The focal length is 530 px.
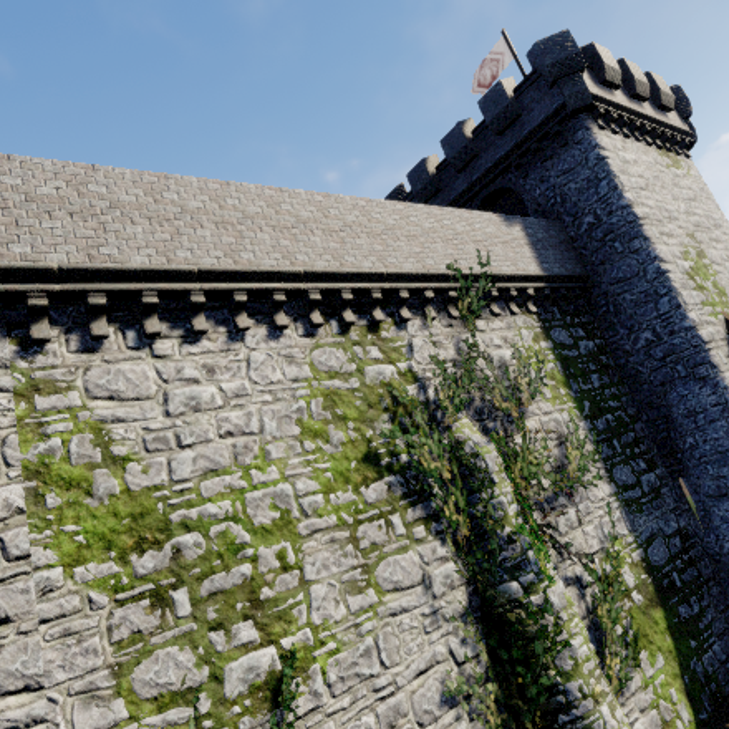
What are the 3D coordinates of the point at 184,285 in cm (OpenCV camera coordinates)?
(-381, -168, 1093)

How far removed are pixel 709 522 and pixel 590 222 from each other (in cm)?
1127

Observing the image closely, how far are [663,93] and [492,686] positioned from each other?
25874 mm

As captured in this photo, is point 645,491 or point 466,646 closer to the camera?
point 466,646

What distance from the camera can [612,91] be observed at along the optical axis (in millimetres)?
22160

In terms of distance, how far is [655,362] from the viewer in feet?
64.3

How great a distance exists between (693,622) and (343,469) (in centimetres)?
1290

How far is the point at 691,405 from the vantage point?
18582mm

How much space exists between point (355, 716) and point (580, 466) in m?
9.66

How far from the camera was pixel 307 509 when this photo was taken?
1117 centimetres

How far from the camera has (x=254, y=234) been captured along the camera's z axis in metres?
12.4

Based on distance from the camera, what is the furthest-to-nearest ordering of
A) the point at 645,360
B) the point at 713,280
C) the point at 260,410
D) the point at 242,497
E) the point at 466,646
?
the point at 713,280 > the point at 645,360 > the point at 466,646 > the point at 260,410 > the point at 242,497

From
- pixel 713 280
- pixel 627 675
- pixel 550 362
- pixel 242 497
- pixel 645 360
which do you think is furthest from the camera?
pixel 713 280

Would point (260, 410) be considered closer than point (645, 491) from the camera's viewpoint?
Yes

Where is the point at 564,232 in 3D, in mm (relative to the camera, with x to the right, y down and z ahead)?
(7927, -5310, 21383)

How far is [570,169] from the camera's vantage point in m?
21.2

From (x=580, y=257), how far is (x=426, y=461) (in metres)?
12.7

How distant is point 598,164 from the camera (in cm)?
2036

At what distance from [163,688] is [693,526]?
59.3 feet

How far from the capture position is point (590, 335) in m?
20.4

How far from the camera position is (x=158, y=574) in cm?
913

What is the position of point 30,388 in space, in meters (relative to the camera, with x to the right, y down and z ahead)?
(-5.84, 0.41, 8.99)

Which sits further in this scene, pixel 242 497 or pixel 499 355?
pixel 499 355
